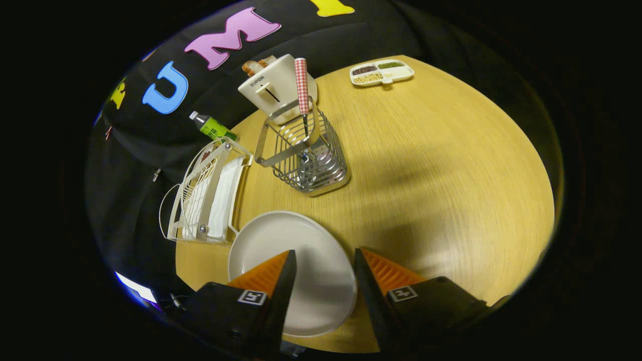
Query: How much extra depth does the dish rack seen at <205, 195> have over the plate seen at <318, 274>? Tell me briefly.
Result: 7.9 centimetres farther.
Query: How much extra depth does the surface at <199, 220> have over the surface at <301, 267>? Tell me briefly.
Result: 4.0 centimetres farther.
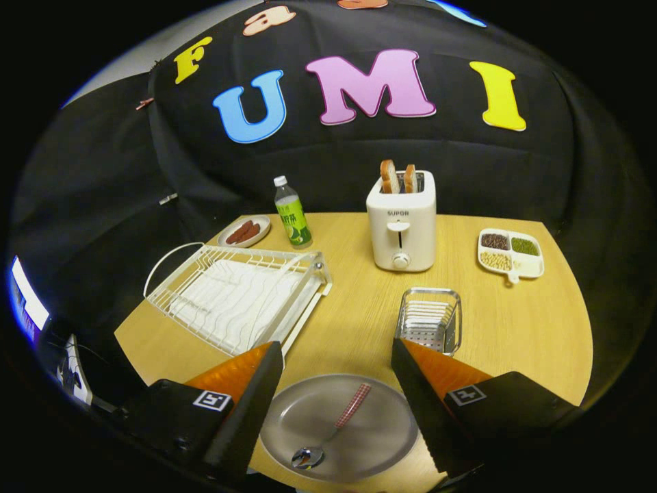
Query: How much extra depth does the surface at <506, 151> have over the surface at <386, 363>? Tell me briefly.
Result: 19.1 centimetres farther.
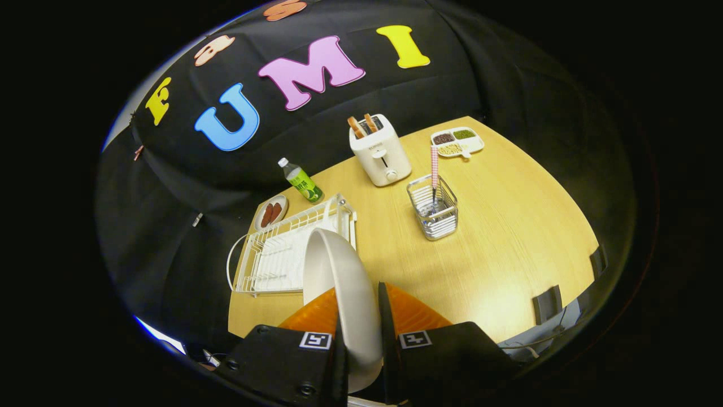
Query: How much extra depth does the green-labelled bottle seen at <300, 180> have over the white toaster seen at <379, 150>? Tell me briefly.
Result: 12.0 centimetres farther.
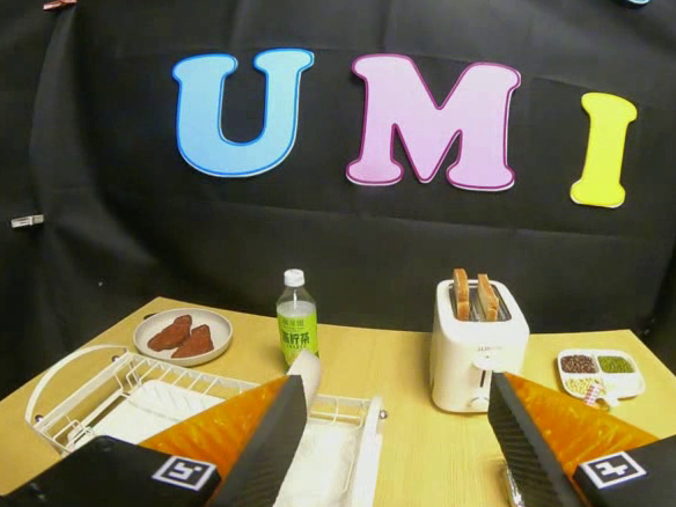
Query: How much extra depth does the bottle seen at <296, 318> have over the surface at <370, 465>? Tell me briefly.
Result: 15.2 centimetres farther.
